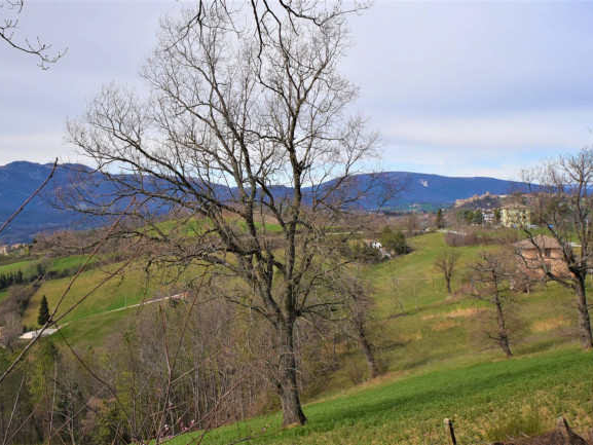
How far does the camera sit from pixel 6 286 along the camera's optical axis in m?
56.7

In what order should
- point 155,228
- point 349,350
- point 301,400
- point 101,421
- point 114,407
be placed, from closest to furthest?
point 101,421 → point 114,407 → point 155,228 → point 301,400 → point 349,350

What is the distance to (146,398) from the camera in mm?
2797

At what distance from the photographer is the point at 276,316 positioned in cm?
1027

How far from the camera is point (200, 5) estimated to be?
2.41 metres

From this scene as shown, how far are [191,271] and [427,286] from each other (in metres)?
52.7

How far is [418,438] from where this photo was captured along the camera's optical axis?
803cm

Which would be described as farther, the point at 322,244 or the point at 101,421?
the point at 322,244

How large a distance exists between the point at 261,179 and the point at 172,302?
18.4ft

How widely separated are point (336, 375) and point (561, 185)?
62.1 ft

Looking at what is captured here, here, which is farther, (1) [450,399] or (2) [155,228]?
(1) [450,399]

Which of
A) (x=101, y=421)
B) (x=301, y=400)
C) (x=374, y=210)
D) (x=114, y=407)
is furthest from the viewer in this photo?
(x=301, y=400)

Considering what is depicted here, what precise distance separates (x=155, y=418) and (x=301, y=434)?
27.3 feet

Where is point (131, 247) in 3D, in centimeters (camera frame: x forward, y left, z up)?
(408, 159, -24)

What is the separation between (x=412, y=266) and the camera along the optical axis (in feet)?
221

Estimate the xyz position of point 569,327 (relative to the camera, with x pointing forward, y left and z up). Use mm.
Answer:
(29756, -18781, -7207)

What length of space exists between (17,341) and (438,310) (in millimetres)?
37983

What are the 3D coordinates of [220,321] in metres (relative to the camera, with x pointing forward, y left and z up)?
(10.64, 1.90, -2.46)

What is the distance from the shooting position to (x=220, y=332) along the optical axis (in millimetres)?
8995

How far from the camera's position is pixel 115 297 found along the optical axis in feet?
27.0

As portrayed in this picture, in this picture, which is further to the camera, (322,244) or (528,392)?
(528,392)

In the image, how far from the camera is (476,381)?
15.7 meters

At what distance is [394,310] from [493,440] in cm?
4318
